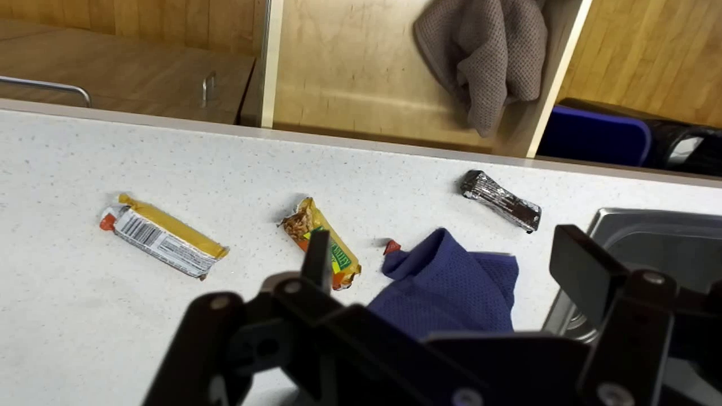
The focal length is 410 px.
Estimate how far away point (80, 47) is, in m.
0.812
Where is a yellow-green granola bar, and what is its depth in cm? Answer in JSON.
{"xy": [341, 254], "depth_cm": 47.2}
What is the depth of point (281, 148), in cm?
43.0
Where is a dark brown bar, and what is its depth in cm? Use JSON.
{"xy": [500, 201], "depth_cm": 47.8}
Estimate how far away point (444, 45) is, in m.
0.546
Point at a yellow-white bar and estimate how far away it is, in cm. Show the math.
Position in the image: (163, 237)
Endpoints: (108, 207), (214, 264)
Span in pixels = sqrt((214 - 108)**2 + (264 - 207)**2) = 120 px
Real span ~ 11.9 cm
Distance from the camera = focal length * real span / span in pixels = 410 * 11.9 / 120 = 40.7 cm
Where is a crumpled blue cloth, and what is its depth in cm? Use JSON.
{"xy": [457, 281], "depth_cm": 50.1}
